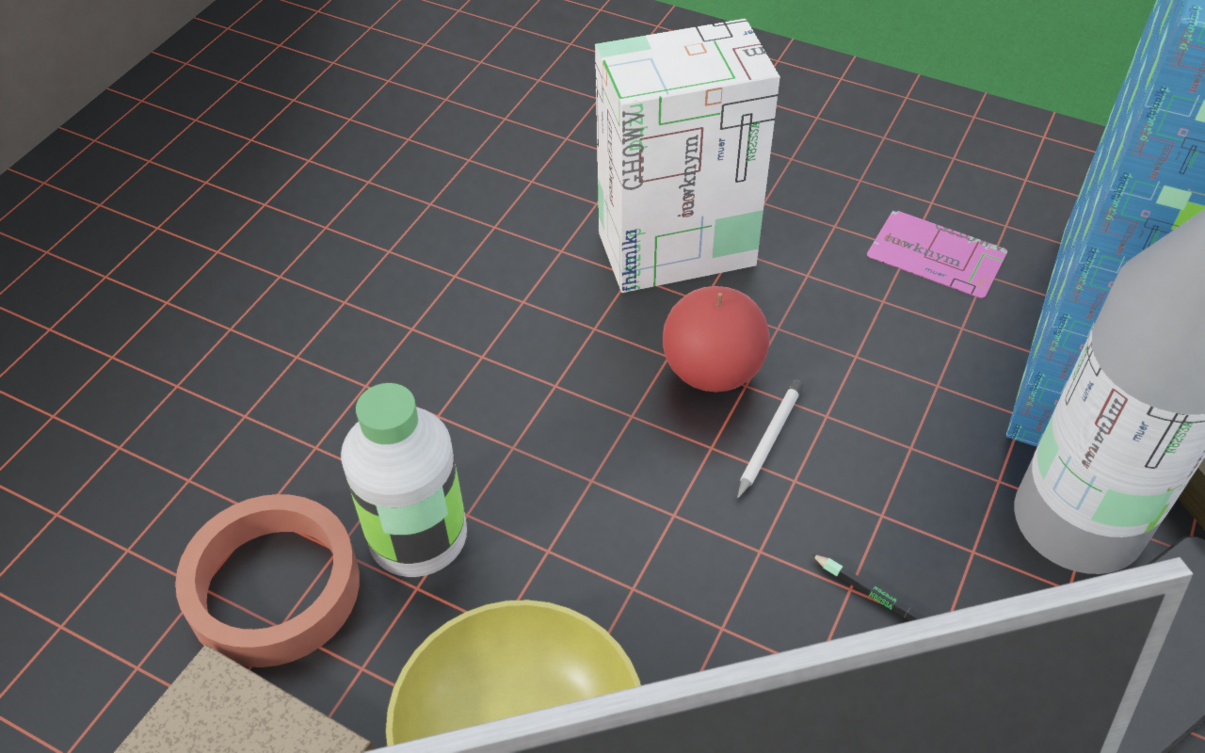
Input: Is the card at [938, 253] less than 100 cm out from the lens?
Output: Yes.
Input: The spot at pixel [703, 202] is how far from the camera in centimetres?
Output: 78 cm.
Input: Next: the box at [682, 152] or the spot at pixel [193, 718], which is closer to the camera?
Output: The spot at pixel [193, 718].
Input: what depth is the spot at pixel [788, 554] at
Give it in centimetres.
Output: 69 cm.
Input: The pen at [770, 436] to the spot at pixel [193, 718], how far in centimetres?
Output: 36 cm.
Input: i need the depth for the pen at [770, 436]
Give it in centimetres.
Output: 73 cm.
